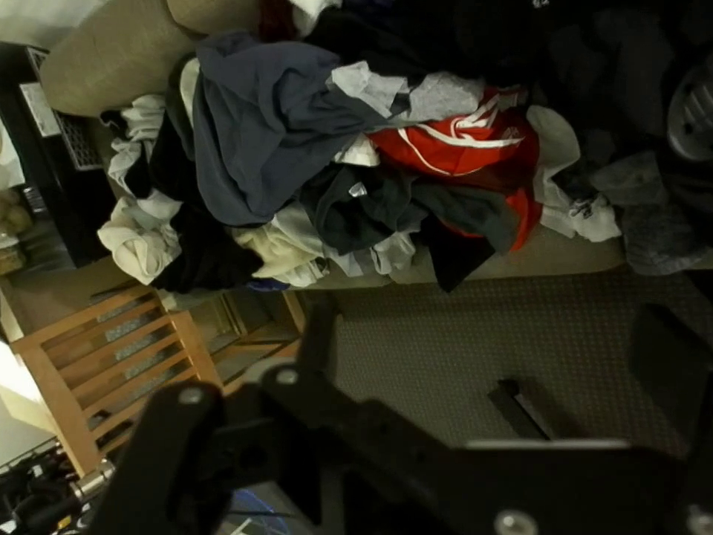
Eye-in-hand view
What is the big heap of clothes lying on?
A beige sofa
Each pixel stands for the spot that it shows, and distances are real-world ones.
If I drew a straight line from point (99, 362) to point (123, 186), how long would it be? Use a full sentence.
The direct distance between point (99, 362) and point (123, 186) works out to 680 mm.
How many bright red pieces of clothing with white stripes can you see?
There is one bright red piece with white stripes.
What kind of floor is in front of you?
A dark, patterned carpet
